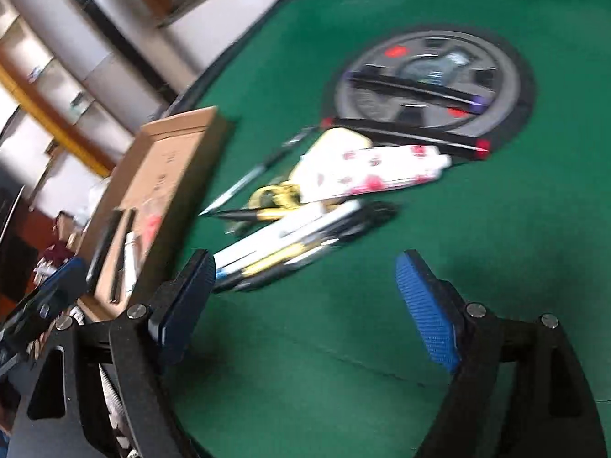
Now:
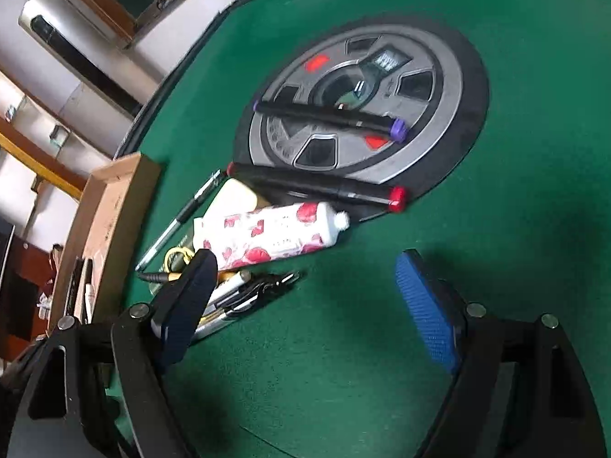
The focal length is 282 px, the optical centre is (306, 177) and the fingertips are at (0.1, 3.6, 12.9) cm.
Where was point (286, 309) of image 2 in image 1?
[392, 233]
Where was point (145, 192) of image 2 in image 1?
[213, 147]
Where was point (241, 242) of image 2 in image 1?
[359, 172]
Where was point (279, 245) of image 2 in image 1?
[396, 175]
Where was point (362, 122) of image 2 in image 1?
[448, 95]
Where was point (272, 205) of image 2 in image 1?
[383, 145]
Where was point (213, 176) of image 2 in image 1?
[304, 130]
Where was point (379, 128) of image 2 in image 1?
[463, 100]
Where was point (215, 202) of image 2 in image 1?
[318, 145]
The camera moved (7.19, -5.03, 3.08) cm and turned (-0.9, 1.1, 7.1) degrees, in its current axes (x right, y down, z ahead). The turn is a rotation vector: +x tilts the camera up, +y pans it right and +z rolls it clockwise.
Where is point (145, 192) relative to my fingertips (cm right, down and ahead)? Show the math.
In image 1: (213, 147)
Lens distortion: too large to triangulate
Estimated depth ≈ 30.6 cm
Right of the camera ≈ -19.7 cm
Down from the camera ≈ 1.9 cm
From the fingertips = (right, down, depth) − fingertips = (-19.7, 1.9, 30.6) − (0.1, 3.6, 12.9) = (-19.8, -1.7, 17.7) cm
Would the fingertips close on that exact spot? no
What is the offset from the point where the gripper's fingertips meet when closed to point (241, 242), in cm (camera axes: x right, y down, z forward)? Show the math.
In image 1: (359, 172)
Lens distortion: small
With the camera's turn undone = (359, 172) rotated by (0.9, -1.1, -7.1) degrees = (352, 161)
Parallax in x = 352 − 241 = 111 px
Pixels from centre = 352 − 306 = 46 px
Depth = (focal length × move right − pixels from centre × move ahead) ÷ parallax = (282 × 7.19 − 46 × 3.08) ÷ 111 = (2027.58 − 141.68) ÷ 111 = 1885.9 ÷ 111 = 17.0 cm
Right of the camera ≈ -4.1 cm
Down from the camera ≈ 4.1 cm
From the fingertips = (right, down, depth) − fingertips = (-4.1, 4.1, 17.0) − (0.1, 3.6, 12.9) = (-4.2, 0.5, 4.1) cm
Would the fingertips close on that exact spot? no
